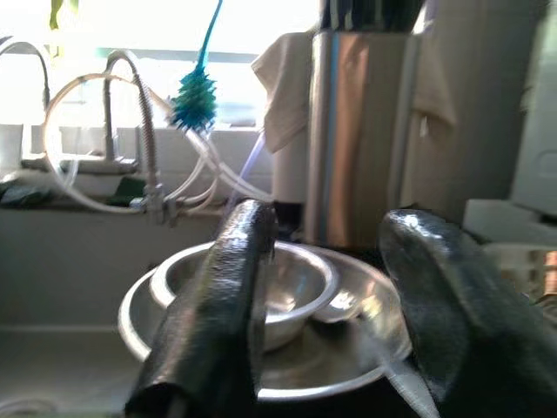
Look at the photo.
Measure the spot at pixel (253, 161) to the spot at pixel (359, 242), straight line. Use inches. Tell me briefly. Straight-line distance, the spot at pixel (253, 161) to the spot at pixel (359, 242): 10.7 inches.
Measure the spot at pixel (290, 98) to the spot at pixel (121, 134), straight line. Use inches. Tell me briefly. Straight-line distance, the spot at pixel (290, 98) to the spot at pixel (121, 134): 12.2 inches.
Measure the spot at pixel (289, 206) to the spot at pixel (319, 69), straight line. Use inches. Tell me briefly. Straight-line distance, the spot at pixel (289, 206) to the spot at pixel (319, 69): 8.6 inches.
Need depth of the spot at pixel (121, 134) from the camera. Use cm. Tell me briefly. The distance between the lens and the spot at pixel (121, 134) is 58.8 centimeters.
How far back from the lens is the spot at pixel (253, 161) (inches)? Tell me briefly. The distance from the camera to the spot at pixel (253, 161) is 23.5 inches.
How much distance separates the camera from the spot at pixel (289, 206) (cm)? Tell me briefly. The spot at pixel (289, 206) has a depth from the camera of 52.4 centimeters.
